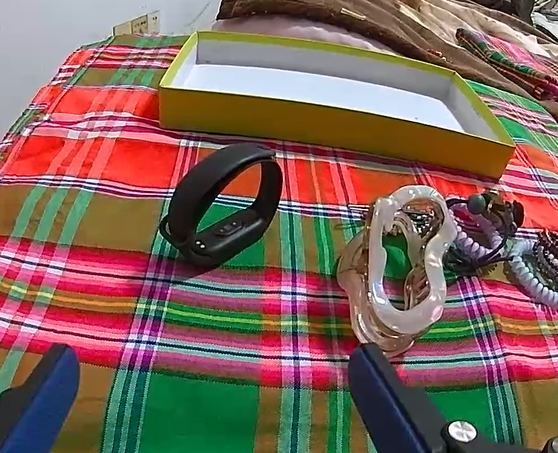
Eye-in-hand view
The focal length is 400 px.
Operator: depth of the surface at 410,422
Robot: From the lens, the surface at 410,422 is about 0.078 meters away.
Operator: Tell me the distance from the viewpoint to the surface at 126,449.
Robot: The image puts the surface at 126,449 at a depth of 0.120 meters.
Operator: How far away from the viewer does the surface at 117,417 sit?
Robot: The surface at 117,417 appears at a camera distance of 0.127 meters.
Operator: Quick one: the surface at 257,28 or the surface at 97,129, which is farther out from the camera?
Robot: Measured from the camera, the farther of the surface at 97,129 and the surface at 257,28 is the surface at 257,28.
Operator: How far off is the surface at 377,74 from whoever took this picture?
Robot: The camera is separated from the surface at 377,74 by 0.382 meters.
